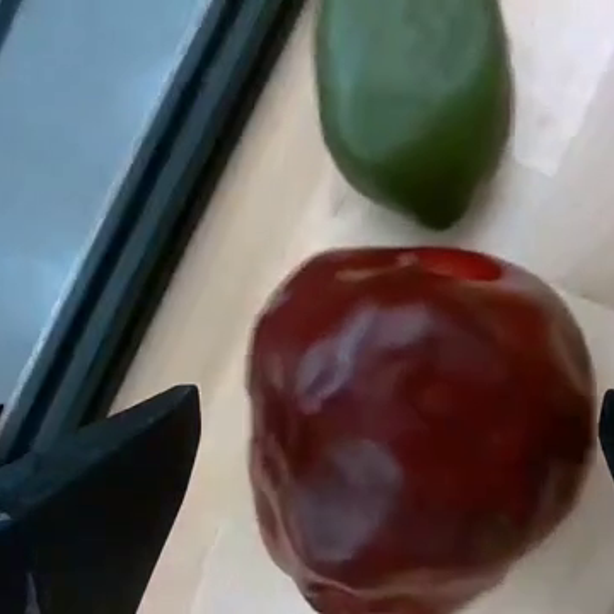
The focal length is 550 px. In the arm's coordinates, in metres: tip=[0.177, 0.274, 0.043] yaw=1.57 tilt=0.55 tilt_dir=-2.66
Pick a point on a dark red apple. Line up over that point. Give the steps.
Dark red apple: at (411, 418)
Spot straight below the gripper: (407, 409)
Error right in the image ≈ 0.005 m
Error up in the image ≈ -0.001 m
Image right, in the arm's axes = (cos(yaw), sin(yaw)) = (cos(1.57), sin(1.57)) = (0.001, 1.000)
Image up, in the arm's axes = (-sin(yaw), cos(yaw)) = (-1.000, 0.001)
Move = error right × image right + error up × image up = 0.005 × (0.001, 1.000) + (-0.001) × (-1.000, 0.001) = (0.001, 0.005) m
Target = tip + move = (0.177, 0.274) + (0.001, 0.005) = (0.178, 0.279) m
Distance to move = √(0.001² + 0.005²) = 0.005 m
Lined up to begin with (within 0.02 m)? 0.005 < 0.02, so yes
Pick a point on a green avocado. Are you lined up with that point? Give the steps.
Green avocado: at (417, 94)
Spot straight below the gripper: (407, 409)
Error right in the image ≈ 0.001 m
Error up in the image ≈ 0.070 m
Image right, in the arm's axes = (cos(yaw), sin(yaw)) = (cos(1.57), sin(1.57)) = (0.001, 1.000)
Image up, in the arm's axes = (-sin(yaw), cos(yaw)) = (-1.000, 0.001)
Move = error right × image right + error up × image up = 0.001 × (0.001, 1.000) + 0.070 × (-1.000, 0.001) = (-0.070, 0.001) m
Target = tip + move = (0.177, 0.274) + (-0.070, 0.001) = (0.107, 0.275) m
Distance to move = √((-0.070)² + 0.001²) = 0.070 m
Lined up (within 0.02 m)? 0.070 ≥ 0.02, so no
